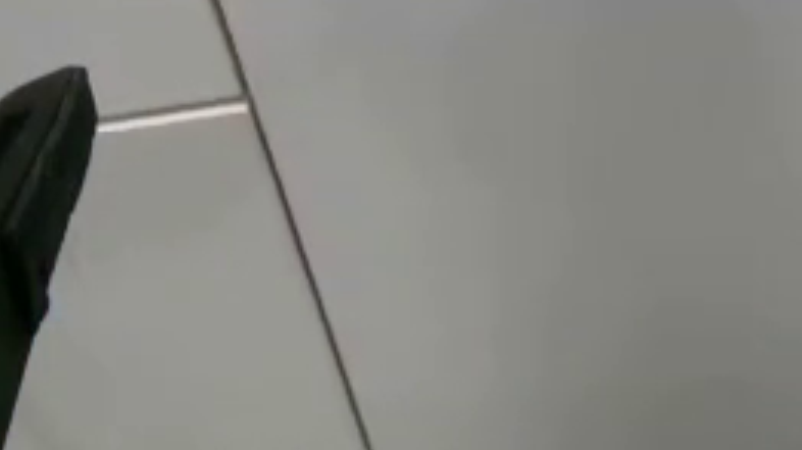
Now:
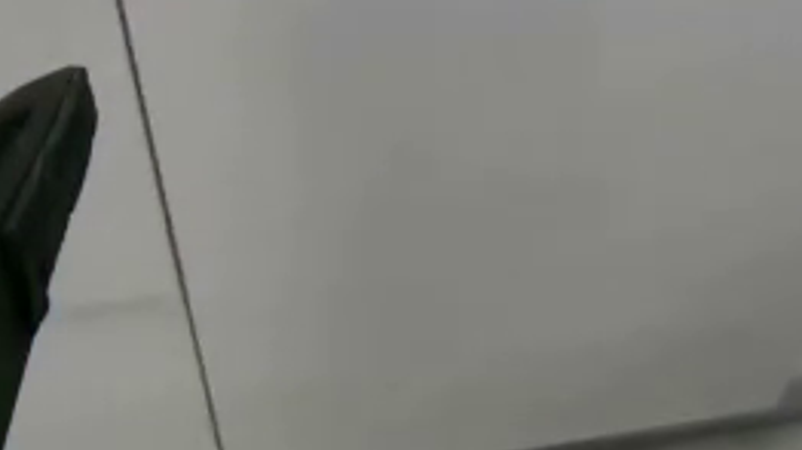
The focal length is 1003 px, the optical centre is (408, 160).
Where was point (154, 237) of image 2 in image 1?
[335, 409]
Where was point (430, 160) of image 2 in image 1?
[647, 325]
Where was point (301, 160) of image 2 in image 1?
[495, 332]
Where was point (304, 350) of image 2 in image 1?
out of view
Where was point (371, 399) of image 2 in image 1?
out of view
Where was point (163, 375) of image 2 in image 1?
out of view
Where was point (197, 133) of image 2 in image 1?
[376, 310]
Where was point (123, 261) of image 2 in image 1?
[304, 432]
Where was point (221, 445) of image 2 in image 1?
out of view
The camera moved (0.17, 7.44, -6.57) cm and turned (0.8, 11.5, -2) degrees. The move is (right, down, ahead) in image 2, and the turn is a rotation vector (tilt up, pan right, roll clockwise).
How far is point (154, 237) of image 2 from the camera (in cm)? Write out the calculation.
Same point in image 1: (335, 409)
Lens distortion: small
Without the rotation = (335, 409) rotated by (-0.8, -11.5, 2) degrees = (117, 427)
Disparity in y = 427 − 237 = 190 px
Pixels from centre = 427 − 160 = 267 px
Depth = (focal length × move down − pixels from centre × move ahead) ÷ disparity = (1003 × 7.44 − 267 × (-6.57)) ÷ 190 = (7462.32 − (-1754.19)) ÷ 190 = 9216.51 ÷ 190 = 48.5 cm
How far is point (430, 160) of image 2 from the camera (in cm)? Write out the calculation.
Same point in image 1: (647, 325)
Lens distortion: small
Without the rotation = (647, 325) rotated by (-0.8, -11.5, 2) degrees = (436, 340)
Disparity in y = 340 − 160 = 180 px
Pixels from centre = 340 − 160 = 180 px
Depth = (focal length × move down − pixels from centre × move ahead) ÷ disparity = (1003 × 7.44 − 180 × (-6.57)) ÷ 180 = (7462.32 − (-1182.6)) ÷ 180 = 8644.92 ÷ 180 = 48.0 cm
